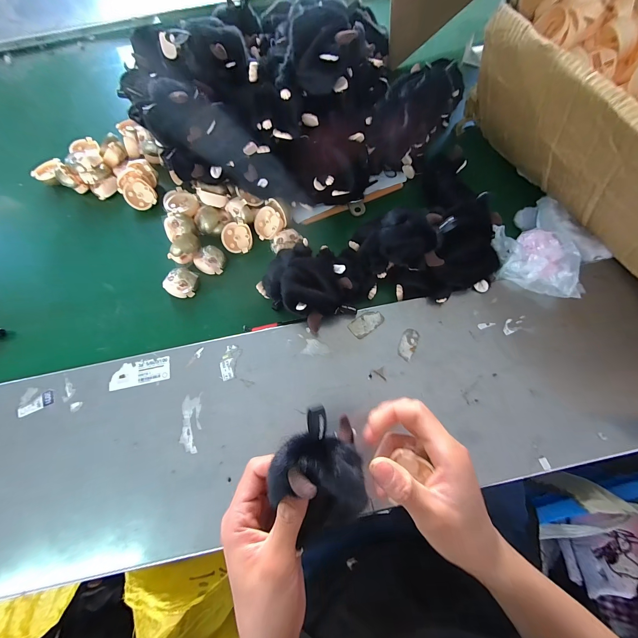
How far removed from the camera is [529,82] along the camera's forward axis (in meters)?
0.344

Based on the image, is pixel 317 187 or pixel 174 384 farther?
pixel 317 187

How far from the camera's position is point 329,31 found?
1.072 ft

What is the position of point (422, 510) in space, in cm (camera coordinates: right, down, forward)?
(7.6, 14.1, 20.4)

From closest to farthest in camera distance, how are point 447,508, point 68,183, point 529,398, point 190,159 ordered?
point 447,508 → point 529,398 → point 190,159 → point 68,183

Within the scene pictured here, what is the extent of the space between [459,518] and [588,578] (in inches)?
21.99

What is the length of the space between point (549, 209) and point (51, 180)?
33.08 inches

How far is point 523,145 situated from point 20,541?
838mm

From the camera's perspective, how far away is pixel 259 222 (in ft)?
1.514

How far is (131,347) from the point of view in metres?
0.414

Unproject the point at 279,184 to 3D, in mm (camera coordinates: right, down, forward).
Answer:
(-63, -216, 447)

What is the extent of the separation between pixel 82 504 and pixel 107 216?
0.441 m

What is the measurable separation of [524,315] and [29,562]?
2.172ft

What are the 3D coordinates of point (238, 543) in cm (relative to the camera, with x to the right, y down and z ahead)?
(-6.2, 17.3, 21.4)

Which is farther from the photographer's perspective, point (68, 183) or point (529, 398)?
point (68, 183)

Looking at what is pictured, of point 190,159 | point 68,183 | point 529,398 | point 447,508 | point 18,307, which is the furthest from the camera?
point 68,183

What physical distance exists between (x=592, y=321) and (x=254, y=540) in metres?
0.481

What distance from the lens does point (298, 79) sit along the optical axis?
357 mm

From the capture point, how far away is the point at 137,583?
1.281 ft

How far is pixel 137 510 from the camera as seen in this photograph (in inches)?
12.59

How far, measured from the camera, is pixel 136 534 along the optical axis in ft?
1.020

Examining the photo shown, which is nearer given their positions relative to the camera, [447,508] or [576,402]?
[447,508]

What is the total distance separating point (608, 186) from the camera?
1.062 ft
